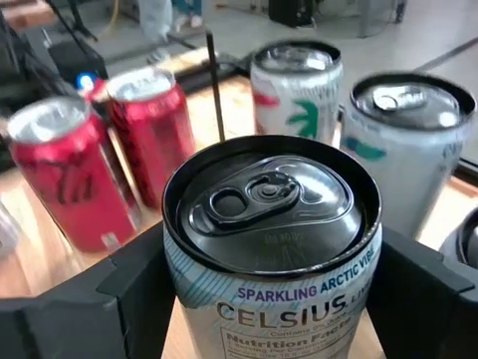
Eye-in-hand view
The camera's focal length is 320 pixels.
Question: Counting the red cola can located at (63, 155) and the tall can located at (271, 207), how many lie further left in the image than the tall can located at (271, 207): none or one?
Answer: One.

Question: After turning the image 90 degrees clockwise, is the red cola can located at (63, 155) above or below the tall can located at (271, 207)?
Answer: Above.

